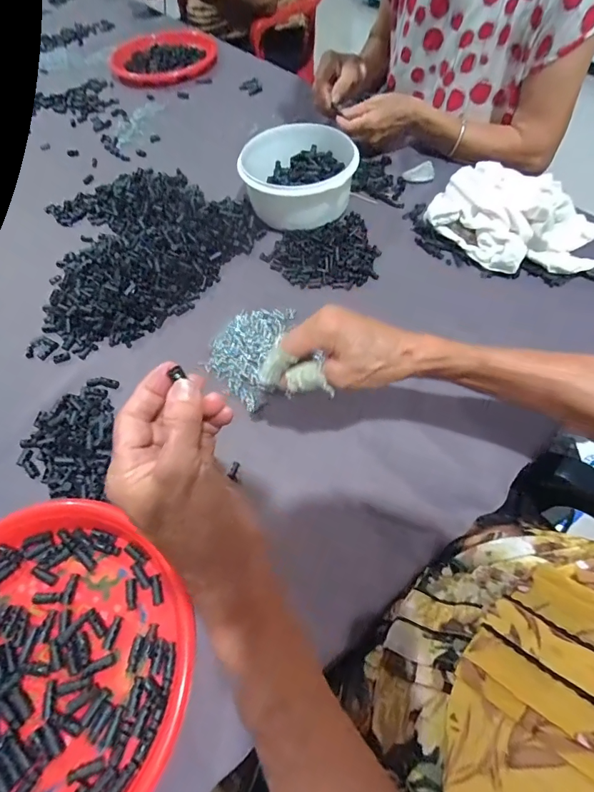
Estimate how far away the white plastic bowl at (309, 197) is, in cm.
59.1
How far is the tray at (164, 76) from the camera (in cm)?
88.0
